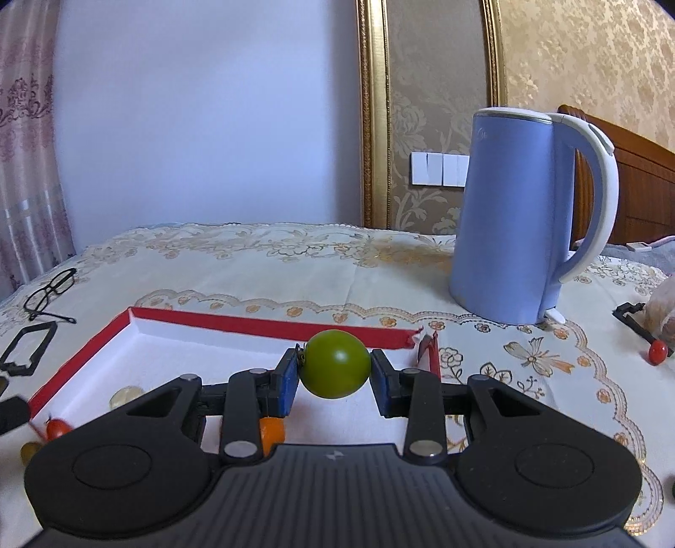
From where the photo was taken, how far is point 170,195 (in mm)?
933

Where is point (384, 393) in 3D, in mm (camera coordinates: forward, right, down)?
(99, 17, 37)

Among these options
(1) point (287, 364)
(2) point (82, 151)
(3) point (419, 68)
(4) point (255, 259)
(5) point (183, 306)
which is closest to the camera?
(1) point (287, 364)

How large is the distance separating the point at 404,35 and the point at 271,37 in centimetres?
38.6

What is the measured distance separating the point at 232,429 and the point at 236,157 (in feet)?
3.135

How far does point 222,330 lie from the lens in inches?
11.35

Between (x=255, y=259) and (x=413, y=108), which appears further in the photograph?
(x=413, y=108)

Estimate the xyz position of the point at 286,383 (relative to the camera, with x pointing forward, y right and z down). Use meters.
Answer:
(0.100, -0.016, 0.034)

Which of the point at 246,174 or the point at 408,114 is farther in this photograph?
the point at 246,174

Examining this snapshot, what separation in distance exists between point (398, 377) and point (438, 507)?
0.061 metres

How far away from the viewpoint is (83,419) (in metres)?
0.194

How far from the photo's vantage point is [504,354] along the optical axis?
0.270m

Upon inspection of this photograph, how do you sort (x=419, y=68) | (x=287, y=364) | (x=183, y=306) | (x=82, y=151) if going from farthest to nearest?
(x=82, y=151) → (x=419, y=68) → (x=183, y=306) → (x=287, y=364)

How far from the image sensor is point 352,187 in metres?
0.913

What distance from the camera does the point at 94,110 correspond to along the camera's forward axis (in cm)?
78.3

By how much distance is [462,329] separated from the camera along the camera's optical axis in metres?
0.314

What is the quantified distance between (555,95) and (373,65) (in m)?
0.603

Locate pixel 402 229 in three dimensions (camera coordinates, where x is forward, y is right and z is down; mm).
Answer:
(868, 192, -148)

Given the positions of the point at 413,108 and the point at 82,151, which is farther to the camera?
the point at 82,151

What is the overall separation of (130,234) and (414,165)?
776mm

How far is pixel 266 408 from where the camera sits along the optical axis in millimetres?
92

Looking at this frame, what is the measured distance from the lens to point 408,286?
40.3 cm

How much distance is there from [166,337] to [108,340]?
0.222ft
